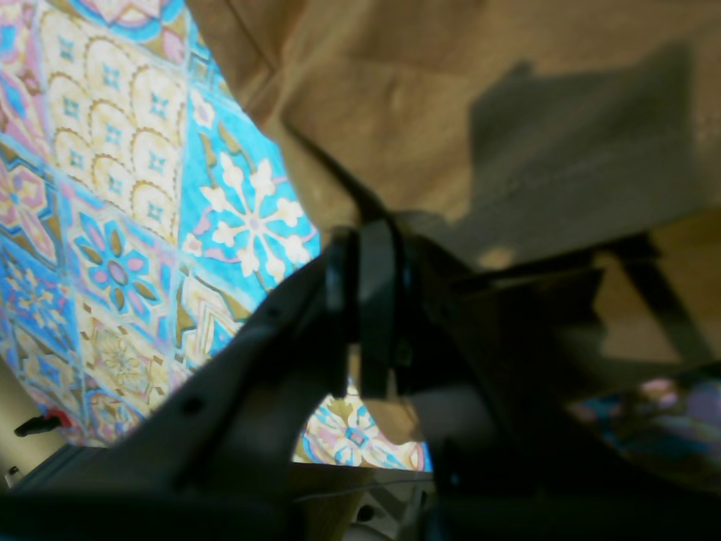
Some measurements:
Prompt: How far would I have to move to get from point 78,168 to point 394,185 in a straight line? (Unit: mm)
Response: Approximately 201 millimeters

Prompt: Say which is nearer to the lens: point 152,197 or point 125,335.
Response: Point 152,197

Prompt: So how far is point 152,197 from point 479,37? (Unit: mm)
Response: Approximately 181 millimeters

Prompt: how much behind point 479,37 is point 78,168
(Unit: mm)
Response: Approximately 124 millimeters

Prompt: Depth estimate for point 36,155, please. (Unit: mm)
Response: Approximately 246 millimeters

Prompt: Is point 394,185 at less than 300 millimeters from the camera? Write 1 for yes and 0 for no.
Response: 1

